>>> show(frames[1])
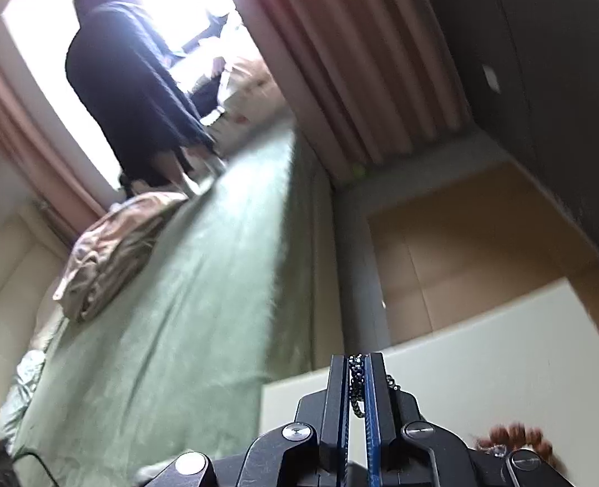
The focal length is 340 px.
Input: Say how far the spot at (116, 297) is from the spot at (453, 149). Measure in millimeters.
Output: 1621
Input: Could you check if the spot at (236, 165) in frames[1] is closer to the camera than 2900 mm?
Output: yes
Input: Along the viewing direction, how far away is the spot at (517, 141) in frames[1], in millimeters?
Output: 1086
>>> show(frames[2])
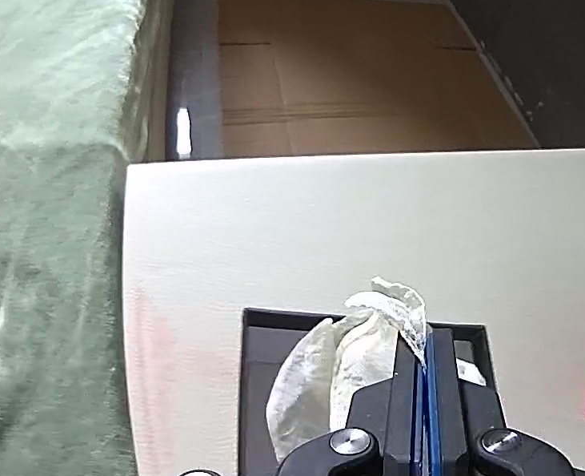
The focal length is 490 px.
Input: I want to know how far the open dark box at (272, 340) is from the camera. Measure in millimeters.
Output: 200
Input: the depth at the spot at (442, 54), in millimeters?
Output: 1159
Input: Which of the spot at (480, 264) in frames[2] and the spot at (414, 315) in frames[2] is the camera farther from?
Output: spot at (480, 264) in frames[2]
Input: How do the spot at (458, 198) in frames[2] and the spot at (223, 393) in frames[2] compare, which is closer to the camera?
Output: spot at (223, 393) in frames[2]
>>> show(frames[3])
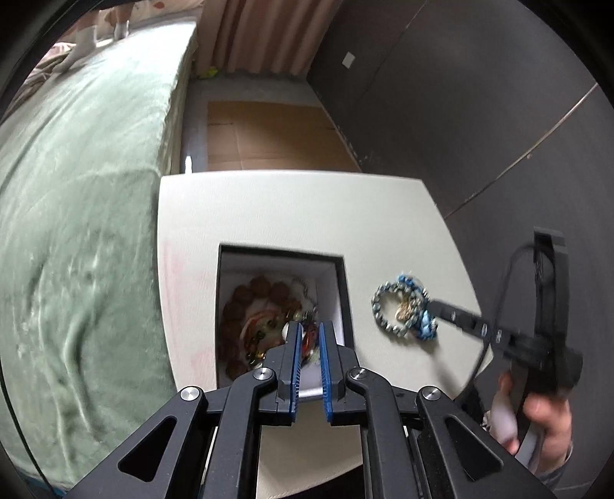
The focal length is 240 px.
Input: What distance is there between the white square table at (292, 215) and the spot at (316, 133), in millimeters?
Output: 1017
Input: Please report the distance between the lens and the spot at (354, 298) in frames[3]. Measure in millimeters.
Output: 257
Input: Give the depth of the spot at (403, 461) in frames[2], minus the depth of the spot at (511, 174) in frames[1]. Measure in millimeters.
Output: -1078
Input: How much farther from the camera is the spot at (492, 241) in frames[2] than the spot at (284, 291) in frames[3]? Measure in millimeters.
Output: 82
